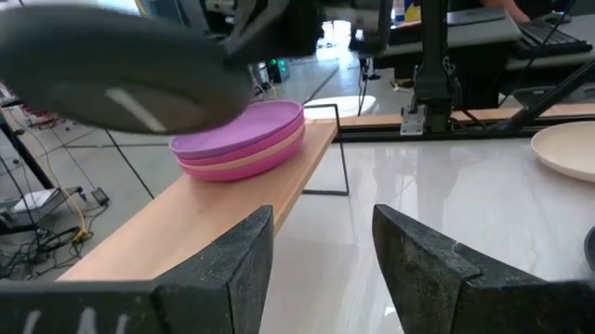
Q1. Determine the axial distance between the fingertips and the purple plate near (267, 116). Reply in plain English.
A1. The along-axis distance from the fingertips to the purple plate near (267, 116) works out to 0.382 meters.

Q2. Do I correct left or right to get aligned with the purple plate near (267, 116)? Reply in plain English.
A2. Relative to my fingers, the purple plate near (267, 116) is on my left.

